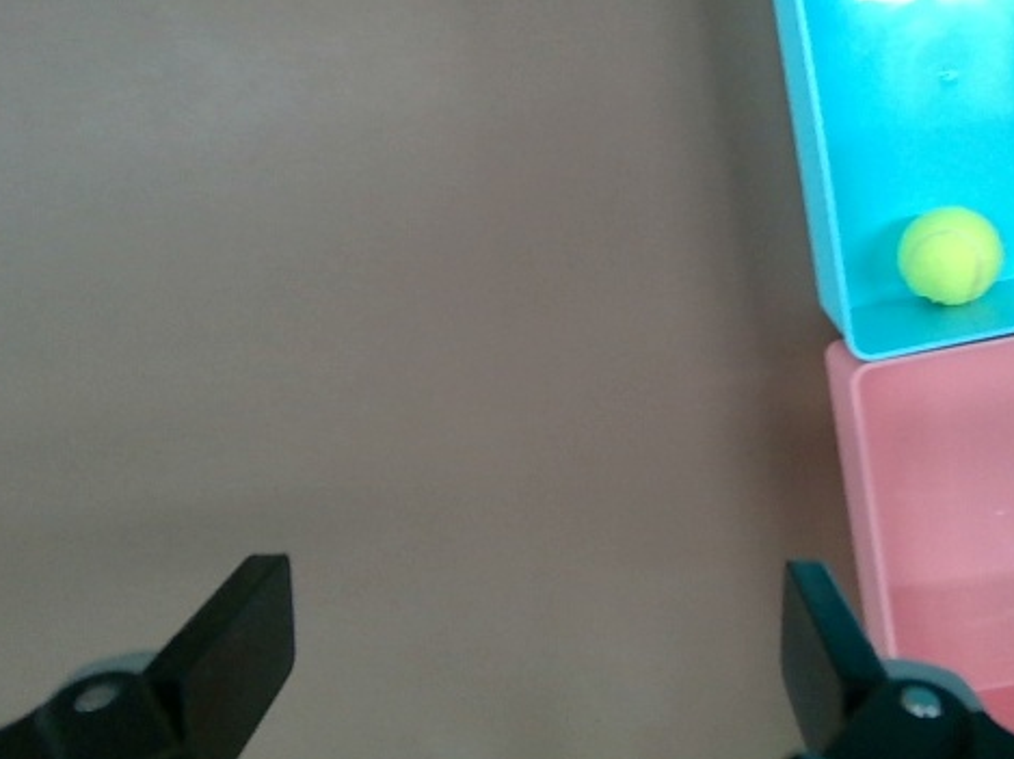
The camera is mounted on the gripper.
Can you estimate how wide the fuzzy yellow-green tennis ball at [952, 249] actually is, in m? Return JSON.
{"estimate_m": 0.066}

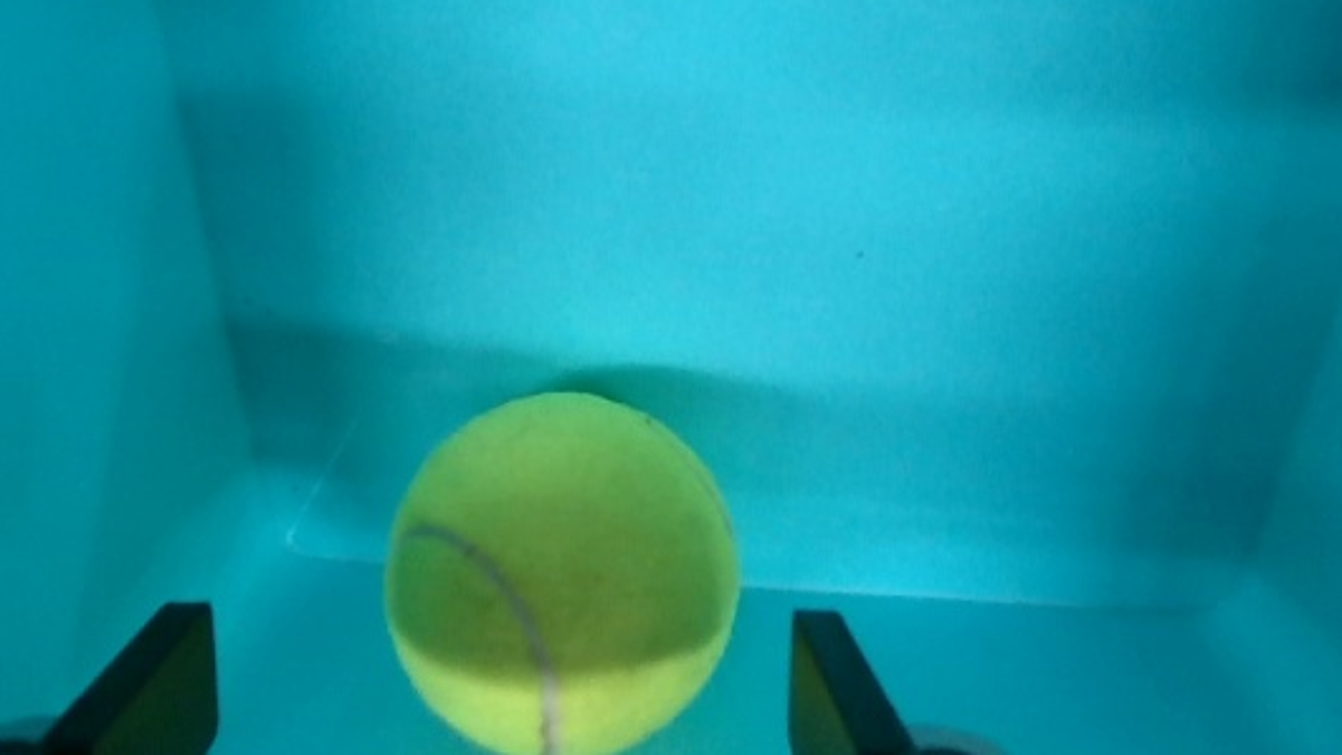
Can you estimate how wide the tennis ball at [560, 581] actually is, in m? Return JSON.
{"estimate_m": 0.062}

